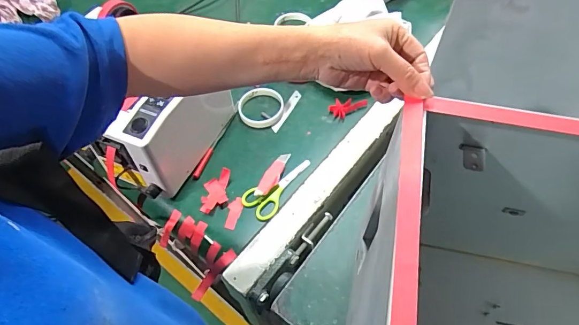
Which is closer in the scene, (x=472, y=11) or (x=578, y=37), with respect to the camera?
(x=578, y=37)

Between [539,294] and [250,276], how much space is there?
15.73 inches

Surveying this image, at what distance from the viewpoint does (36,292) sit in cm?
21.8

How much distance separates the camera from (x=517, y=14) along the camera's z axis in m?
0.512

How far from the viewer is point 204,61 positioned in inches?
13.49

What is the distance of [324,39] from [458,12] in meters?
0.364

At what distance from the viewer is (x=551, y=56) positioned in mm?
509

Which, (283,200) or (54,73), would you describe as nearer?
(54,73)

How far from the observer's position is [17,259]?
0.219m

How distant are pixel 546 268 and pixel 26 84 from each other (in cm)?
64.9

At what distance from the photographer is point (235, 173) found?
0.653 meters

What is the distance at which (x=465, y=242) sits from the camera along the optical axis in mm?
557

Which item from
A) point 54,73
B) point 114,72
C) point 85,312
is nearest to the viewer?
point 85,312

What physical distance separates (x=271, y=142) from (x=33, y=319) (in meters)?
0.512

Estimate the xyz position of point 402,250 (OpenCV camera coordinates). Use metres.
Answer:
(0.075, 0.058, 0.262)

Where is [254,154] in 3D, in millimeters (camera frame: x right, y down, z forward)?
(-59, -14, 678)

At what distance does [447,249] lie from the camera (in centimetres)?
58.2

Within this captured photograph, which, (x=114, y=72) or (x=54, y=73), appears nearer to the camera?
(x=54, y=73)

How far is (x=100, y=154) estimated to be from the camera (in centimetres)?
61.5

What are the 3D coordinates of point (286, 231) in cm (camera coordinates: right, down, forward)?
(-0.5, 10.3, 59.5)

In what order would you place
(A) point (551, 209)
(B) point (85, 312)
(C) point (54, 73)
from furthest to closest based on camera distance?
(A) point (551, 209) > (C) point (54, 73) > (B) point (85, 312)

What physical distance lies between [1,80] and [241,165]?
414 mm

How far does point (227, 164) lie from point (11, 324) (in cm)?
47.1
